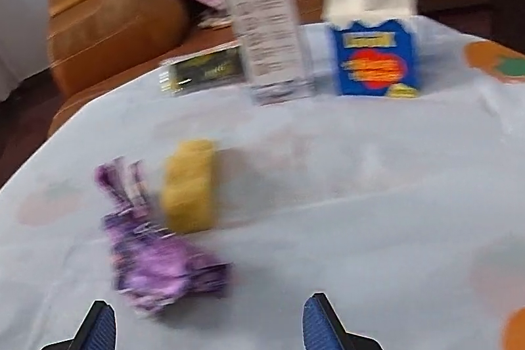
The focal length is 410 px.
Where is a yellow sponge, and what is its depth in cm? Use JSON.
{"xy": [186, 200], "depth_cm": 25.5}
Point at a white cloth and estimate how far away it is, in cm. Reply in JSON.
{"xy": [474, 200], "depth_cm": 20.6}
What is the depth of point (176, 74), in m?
0.411
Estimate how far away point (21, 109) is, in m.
2.522
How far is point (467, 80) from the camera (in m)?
0.286
